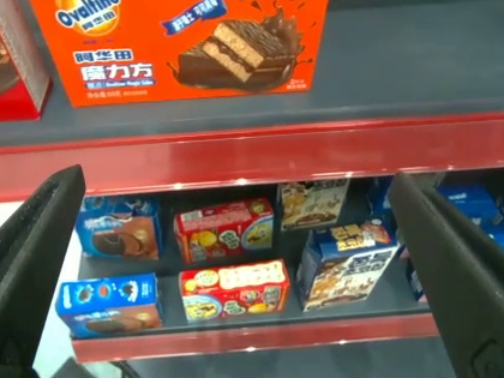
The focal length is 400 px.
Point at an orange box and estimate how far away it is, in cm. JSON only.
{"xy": [180, 39], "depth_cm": 25.7}
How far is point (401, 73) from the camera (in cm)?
29.8
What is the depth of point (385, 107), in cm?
27.7
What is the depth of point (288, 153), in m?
0.278
